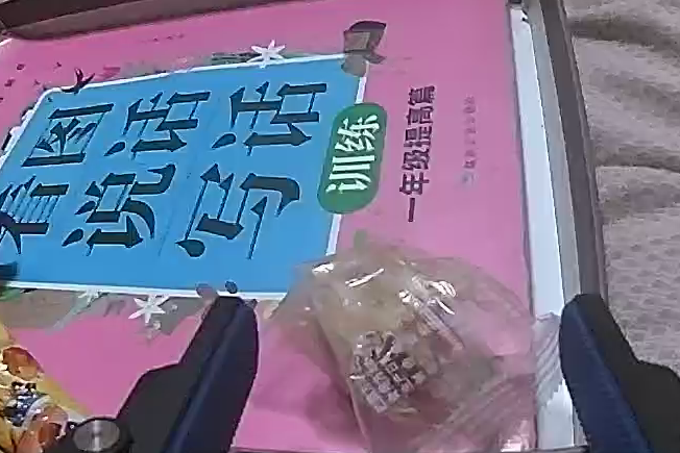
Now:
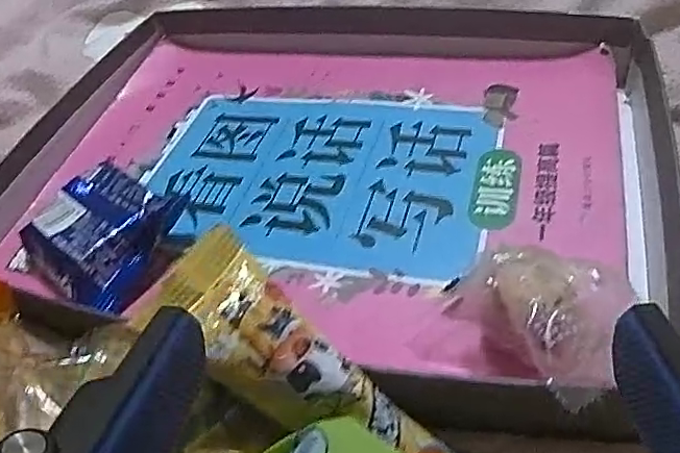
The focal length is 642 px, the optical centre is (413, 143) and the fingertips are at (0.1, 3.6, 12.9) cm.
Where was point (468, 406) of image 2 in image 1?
out of view
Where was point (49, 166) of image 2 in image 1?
out of view
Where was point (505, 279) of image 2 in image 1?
[327, 305]
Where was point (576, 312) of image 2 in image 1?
[428, 346]
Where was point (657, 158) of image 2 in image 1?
[558, 89]
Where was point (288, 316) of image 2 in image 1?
[32, 393]
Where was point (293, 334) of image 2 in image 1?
[38, 418]
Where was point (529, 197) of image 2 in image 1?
[395, 162]
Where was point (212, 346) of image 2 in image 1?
out of view
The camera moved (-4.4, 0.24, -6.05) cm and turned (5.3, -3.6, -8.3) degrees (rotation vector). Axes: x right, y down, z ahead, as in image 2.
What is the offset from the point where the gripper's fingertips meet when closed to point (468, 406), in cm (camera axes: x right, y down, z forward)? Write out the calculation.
In image 1: out of view, so can't triangulate
Depth ≈ 17.7 cm
Right of the camera ≈ 1.6 cm
Down from the camera ≈ 7.7 cm
Offset = (right, down, depth) - fingertips = (1.6, 7.7, 17.7) - (0.1, 3.6, 12.9) = (1.5, 4.1, 4.8) cm
Between the fingers? no
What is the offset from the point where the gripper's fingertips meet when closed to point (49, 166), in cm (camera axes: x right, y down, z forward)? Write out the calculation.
In image 1: out of view, so can't triangulate
Depth ≈ 30.2 cm
Right of the camera ≈ -19.4 cm
Down from the camera ≈ 1.2 cm
Offset = (right, down, depth) - fingertips = (-19.4, 1.2, 30.2) - (0.1, 3.6, 12.9) = (-19.5, -2.4, 17.3) cm
Between the fingers? no
